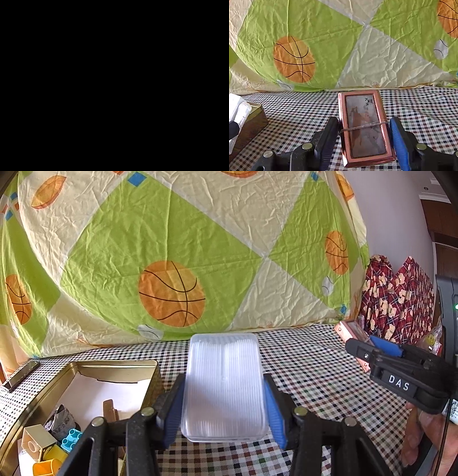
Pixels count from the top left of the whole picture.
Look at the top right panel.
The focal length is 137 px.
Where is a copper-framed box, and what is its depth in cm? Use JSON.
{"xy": [365, 130], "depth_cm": 10.9}
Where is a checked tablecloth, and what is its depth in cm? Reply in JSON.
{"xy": [439, 131], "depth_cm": 23.6}
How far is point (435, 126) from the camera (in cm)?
25.1
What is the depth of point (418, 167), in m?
0.062
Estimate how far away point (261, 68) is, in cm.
40.4
